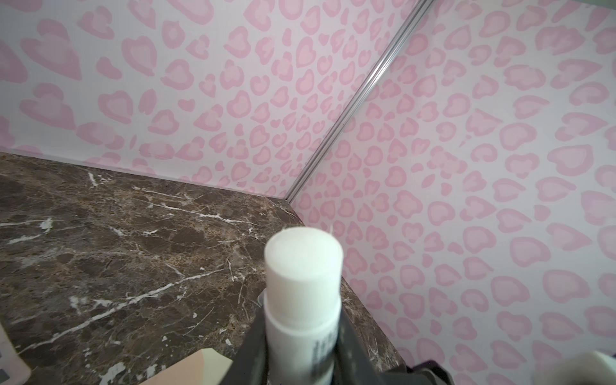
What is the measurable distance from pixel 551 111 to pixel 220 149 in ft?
2.888

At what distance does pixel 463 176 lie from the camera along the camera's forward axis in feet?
2.078

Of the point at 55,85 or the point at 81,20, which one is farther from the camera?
the point at 55,85

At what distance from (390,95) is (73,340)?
93.6cm

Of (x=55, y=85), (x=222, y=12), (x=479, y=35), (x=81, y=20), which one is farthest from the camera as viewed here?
(x=479, y=35)

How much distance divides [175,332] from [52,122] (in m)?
0.426

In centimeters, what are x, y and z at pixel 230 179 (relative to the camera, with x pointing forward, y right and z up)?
(73.0, -23.3, 3.9)

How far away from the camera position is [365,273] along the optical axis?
0.762 meters

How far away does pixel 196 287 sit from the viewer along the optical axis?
0.388 meters

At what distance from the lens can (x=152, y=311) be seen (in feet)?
1.047

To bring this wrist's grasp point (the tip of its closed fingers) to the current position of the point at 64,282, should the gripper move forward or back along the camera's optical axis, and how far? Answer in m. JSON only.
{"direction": "forward", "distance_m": 0.188}

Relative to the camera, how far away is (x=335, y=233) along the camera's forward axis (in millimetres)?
849

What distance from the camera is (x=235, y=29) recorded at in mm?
486

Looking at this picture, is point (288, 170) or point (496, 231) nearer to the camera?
point (496, 231)

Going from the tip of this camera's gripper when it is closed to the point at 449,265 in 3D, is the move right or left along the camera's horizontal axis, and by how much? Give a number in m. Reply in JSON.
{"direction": "right", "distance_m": 0.437}

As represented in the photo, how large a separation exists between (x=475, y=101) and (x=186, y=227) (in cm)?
85.1

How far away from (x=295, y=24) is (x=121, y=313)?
2.170 feet

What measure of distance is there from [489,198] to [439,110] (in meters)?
0.288

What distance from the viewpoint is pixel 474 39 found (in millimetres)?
656

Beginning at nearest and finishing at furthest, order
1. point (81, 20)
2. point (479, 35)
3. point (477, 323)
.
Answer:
point (81, 20)
point (477, 323)
point (479, 35)

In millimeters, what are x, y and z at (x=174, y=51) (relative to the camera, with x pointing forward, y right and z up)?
(446, -260, 271)

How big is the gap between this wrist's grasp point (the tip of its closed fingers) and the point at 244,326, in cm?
35.7

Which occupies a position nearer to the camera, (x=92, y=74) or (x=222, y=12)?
(x=92, y=74)

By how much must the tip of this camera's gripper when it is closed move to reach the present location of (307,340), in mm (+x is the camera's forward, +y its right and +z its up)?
(-32, 3, 11)

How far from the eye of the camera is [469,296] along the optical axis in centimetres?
59.2

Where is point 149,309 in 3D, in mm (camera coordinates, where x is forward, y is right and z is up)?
(318, -221, -162)

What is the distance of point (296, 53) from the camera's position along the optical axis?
60.5cm
